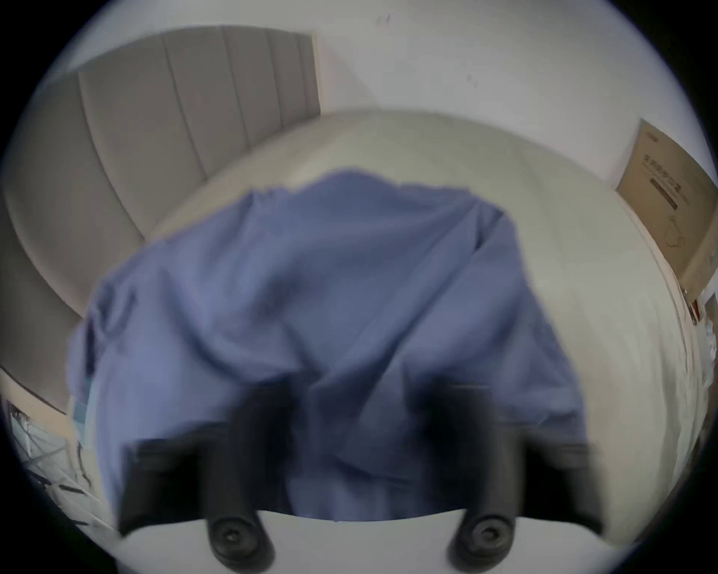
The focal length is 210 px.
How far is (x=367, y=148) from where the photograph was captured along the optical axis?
267mm

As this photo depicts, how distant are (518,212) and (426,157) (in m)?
0.140

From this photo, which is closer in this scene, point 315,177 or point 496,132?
point 315,177

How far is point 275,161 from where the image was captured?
292mm

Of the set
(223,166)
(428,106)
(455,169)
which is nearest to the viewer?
(455,169)

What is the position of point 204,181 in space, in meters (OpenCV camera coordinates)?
(-0.277, -0.192, 0.284)

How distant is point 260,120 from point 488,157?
0.475m

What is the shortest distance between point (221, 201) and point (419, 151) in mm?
278

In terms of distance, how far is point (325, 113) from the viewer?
618 mm

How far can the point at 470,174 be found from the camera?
0.194 metres

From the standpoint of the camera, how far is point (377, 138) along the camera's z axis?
0.997ft

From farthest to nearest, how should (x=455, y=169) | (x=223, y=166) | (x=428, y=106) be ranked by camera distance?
(x=428, y=106), (x=223, y=166), (x=455, y=169)

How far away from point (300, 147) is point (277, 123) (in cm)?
20.1

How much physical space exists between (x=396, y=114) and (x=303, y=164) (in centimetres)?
50.4

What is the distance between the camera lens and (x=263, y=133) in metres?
0.381

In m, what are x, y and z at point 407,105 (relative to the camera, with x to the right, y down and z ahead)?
(0.189, -0.721, 0.621)

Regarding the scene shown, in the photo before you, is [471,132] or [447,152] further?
[471,132]

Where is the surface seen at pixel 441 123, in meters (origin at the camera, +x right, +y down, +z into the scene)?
(0.206, -0.411, 0.402)

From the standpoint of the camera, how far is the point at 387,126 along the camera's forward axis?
37.8cm

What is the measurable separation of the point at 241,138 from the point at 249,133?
0.030 m

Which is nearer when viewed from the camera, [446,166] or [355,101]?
[446,166]

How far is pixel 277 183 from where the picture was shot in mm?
227

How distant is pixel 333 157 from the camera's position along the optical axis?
25.6cm
